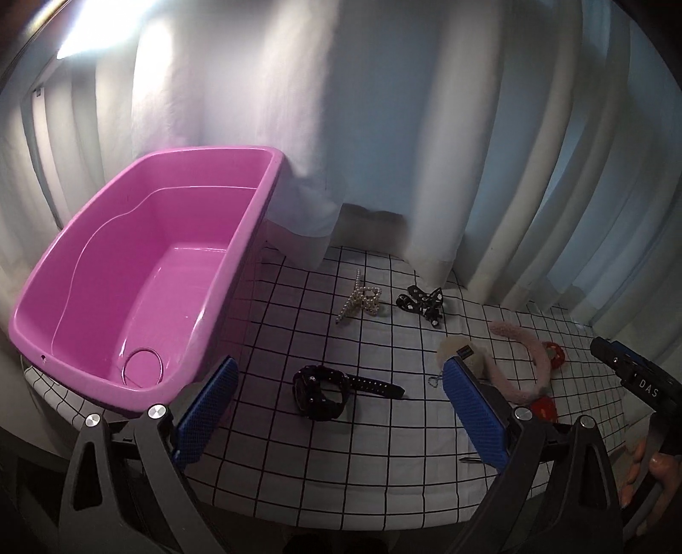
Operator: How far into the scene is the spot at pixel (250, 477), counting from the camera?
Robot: 21.7 cm from the camera.
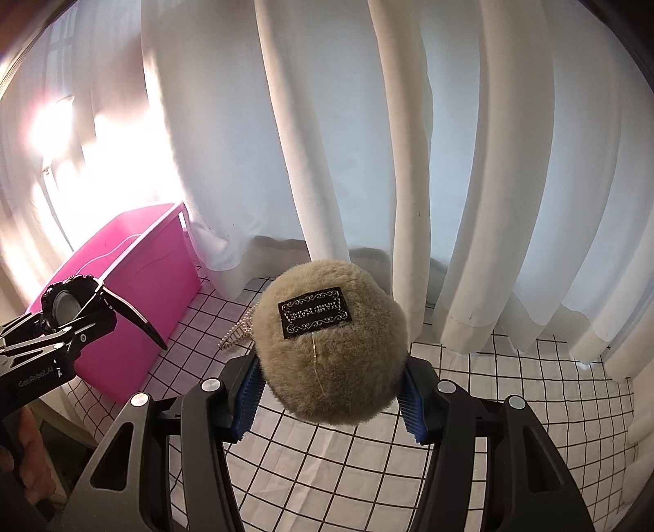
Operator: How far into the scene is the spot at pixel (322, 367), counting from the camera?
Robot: 8.2 cm from the camera.
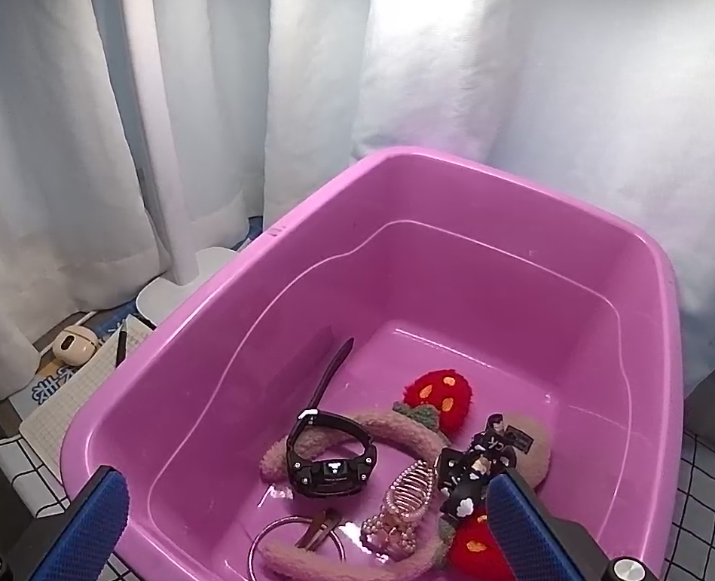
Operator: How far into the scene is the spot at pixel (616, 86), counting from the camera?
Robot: 31.2 cm from the camera.
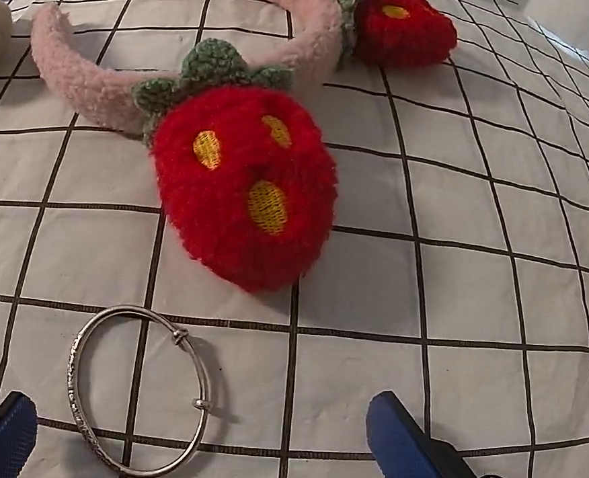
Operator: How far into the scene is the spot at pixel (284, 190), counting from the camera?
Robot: 11.6 cm from the camera.
